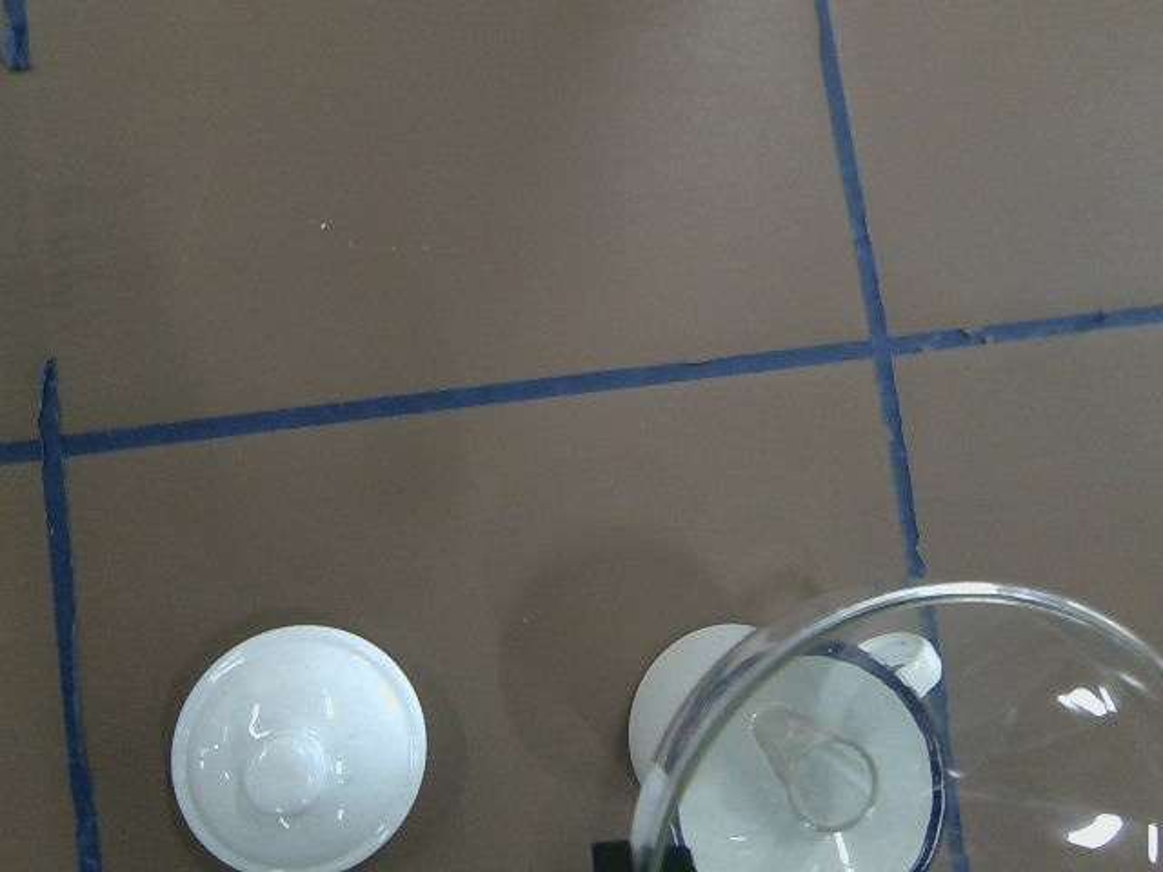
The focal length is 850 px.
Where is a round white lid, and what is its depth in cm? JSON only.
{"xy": [300, 745], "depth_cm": 38.0}
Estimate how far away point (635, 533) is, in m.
0.429
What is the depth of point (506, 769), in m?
0.404
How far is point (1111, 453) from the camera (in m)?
0.476
